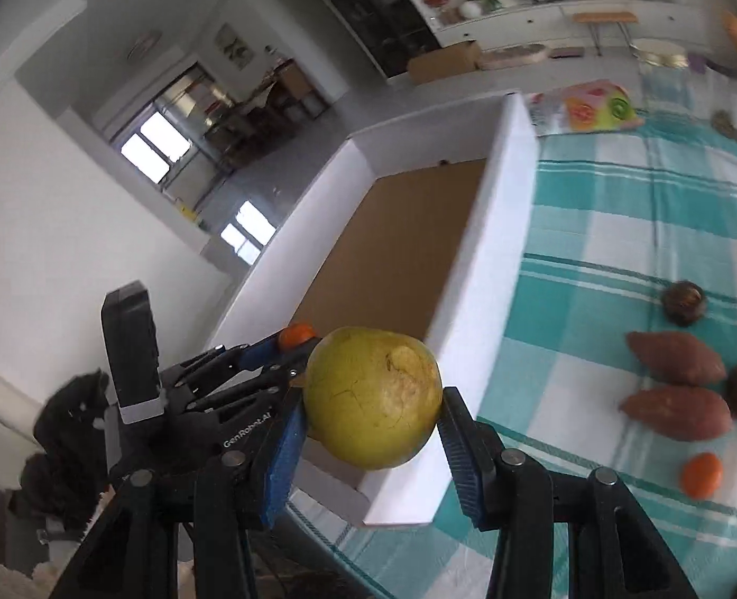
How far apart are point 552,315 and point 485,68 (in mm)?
2630

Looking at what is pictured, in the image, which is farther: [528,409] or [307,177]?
[307,177]

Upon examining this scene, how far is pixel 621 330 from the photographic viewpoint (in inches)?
8.32

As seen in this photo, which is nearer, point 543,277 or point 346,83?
point 543,277

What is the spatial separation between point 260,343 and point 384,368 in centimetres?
17.7

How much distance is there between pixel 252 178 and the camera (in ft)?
11.714

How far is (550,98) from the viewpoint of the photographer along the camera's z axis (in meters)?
0.385

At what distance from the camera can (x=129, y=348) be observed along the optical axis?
0.416 ft

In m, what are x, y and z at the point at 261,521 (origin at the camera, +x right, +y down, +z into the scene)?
(-0.023, 0.047, 0.056)

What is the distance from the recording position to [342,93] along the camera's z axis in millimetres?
3789

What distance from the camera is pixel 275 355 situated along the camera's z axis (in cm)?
24.9

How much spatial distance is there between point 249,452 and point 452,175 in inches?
18.14

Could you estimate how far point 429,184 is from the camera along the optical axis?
46.6cm

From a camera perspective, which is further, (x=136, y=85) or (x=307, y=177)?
(x=136, y=85)

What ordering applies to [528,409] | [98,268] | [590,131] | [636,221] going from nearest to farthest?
[528,409] < [636,221] < [590,131] < [98,268]

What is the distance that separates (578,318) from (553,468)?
0.130 m

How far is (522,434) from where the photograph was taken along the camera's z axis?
21.8cm

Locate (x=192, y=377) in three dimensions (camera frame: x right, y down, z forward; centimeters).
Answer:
(-13.1, 5.7, 21.2)

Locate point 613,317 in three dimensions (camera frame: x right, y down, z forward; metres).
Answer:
(0.209, 0.013, 0.221)

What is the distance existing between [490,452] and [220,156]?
17.993ft

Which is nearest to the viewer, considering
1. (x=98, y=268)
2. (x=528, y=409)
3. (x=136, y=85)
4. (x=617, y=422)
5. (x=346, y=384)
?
(x=346, y=384)

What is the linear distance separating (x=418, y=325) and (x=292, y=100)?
4.237m

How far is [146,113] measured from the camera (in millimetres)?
3410
